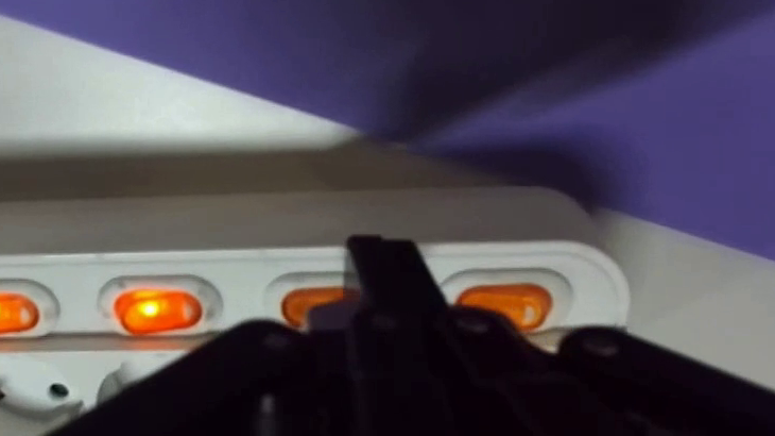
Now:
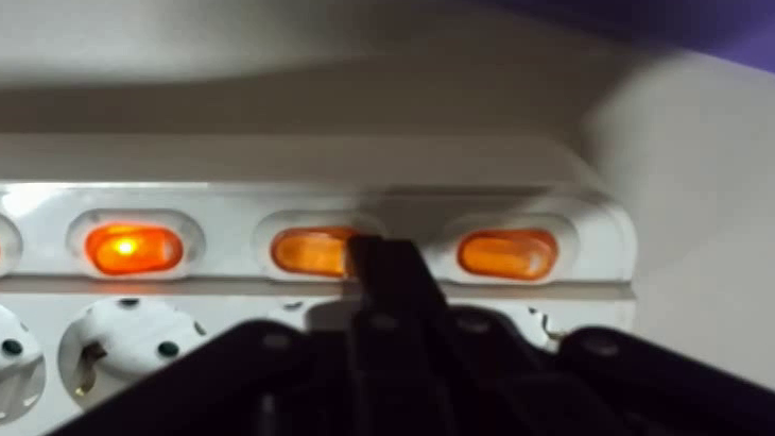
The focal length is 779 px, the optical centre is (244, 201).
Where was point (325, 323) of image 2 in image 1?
moved
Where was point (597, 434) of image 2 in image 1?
on the gripper
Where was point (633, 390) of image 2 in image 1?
on the gripper
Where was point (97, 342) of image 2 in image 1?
out of view
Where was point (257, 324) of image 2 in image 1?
on the gripper
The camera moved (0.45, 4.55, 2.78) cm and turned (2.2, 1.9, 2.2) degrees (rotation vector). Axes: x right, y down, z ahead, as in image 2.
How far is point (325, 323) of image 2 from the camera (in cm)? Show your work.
Match in image 1: it moved, so can't triangulate
Depth: about 17.0 cm
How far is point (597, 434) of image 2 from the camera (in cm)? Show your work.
Match in image 1: it moves with the camera, so can't triangulate
Depth: about 9.3 cm
